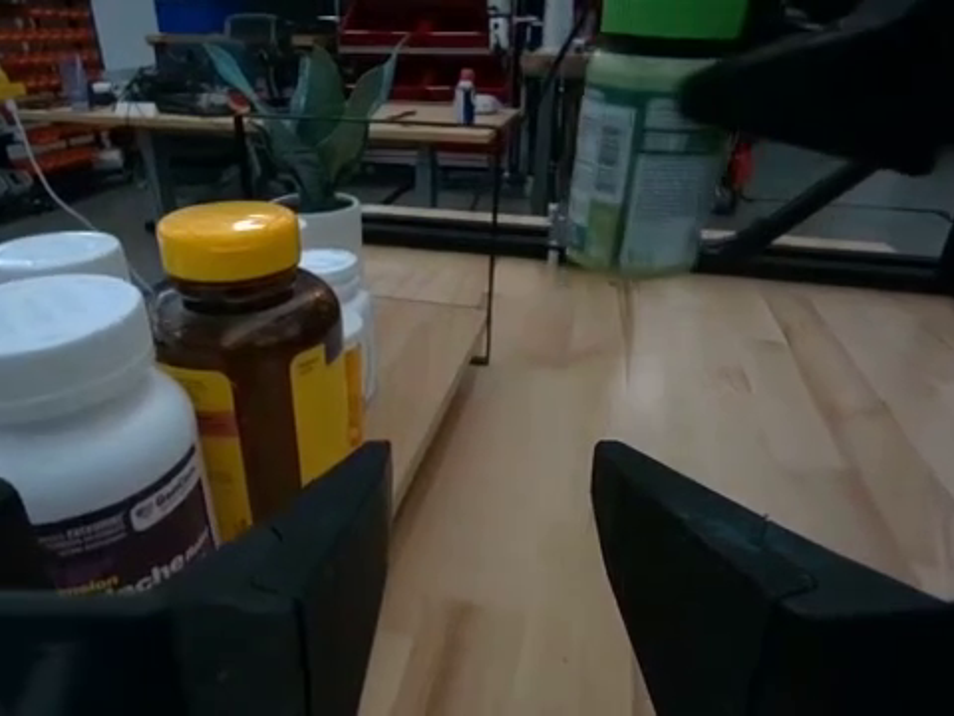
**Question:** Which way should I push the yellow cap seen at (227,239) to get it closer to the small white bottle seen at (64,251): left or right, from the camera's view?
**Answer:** Left.

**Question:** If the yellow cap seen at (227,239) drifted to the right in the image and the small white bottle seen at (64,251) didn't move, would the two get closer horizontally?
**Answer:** No.

